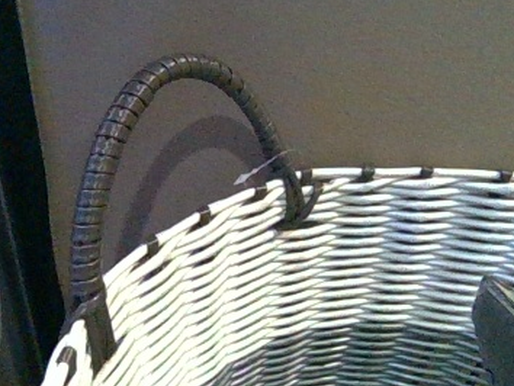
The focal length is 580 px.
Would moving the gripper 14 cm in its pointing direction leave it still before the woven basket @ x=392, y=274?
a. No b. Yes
b
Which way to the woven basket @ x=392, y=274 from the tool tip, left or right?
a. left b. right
b
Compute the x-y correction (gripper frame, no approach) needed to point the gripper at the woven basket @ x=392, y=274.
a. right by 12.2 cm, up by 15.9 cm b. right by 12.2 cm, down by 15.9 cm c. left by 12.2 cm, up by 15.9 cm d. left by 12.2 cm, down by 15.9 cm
b
